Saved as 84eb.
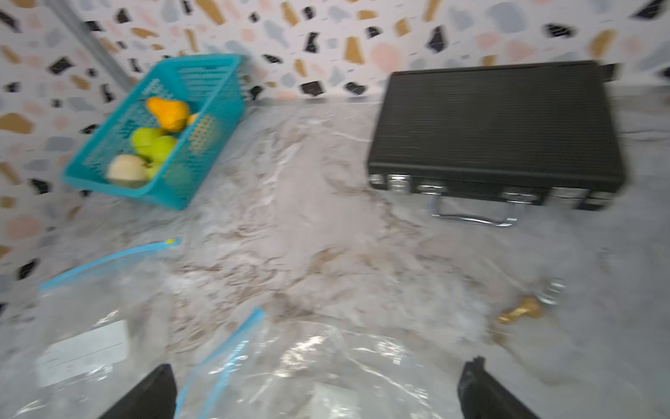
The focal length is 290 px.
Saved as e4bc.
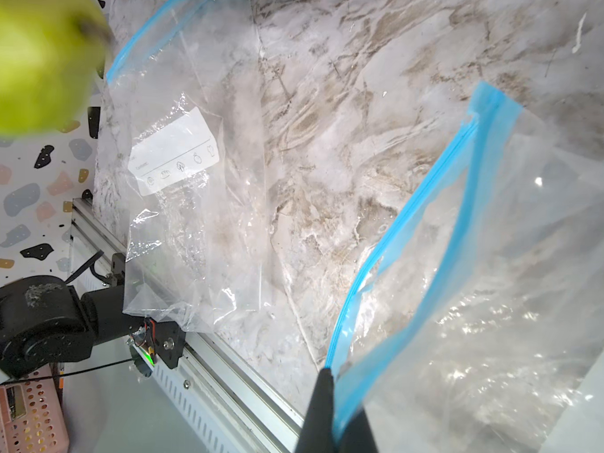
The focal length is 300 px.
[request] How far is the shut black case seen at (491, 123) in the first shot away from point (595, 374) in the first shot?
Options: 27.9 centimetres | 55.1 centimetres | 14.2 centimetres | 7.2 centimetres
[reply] 27.9 centimetres
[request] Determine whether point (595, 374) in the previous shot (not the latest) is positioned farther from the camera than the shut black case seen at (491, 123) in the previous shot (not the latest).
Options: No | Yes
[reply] No
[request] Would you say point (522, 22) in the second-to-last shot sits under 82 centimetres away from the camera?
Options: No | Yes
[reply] Yes
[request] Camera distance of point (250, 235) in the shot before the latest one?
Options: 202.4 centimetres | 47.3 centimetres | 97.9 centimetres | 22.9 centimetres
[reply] 47.3 centimetres
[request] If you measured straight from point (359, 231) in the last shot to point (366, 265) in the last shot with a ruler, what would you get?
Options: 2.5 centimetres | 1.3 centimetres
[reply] 2.5 centimetres
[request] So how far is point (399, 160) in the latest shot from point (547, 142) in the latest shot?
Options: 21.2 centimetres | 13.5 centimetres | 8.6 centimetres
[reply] 8.6 centimetres
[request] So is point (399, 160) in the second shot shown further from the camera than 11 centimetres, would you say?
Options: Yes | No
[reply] Yes
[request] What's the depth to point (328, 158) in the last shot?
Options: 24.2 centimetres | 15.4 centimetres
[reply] 24.2 centimetres
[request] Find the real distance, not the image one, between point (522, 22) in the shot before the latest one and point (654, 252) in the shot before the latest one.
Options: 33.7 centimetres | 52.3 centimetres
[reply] 33.7 centimetres
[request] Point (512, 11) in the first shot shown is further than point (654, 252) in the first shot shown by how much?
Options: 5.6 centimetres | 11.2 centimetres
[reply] 11.2 centimetres
